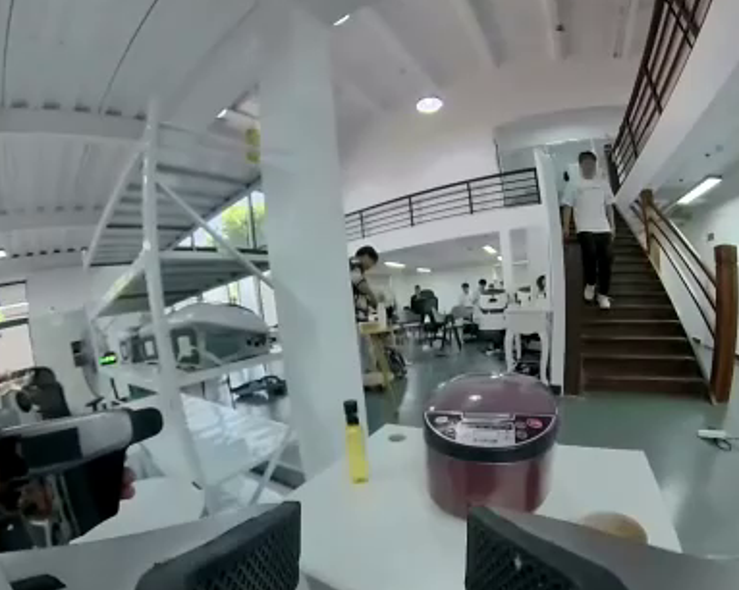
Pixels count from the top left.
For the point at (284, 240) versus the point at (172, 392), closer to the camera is the point at (172, 392).
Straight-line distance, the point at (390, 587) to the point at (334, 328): 90.9 cm.
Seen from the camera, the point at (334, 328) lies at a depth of 113.5 cm.
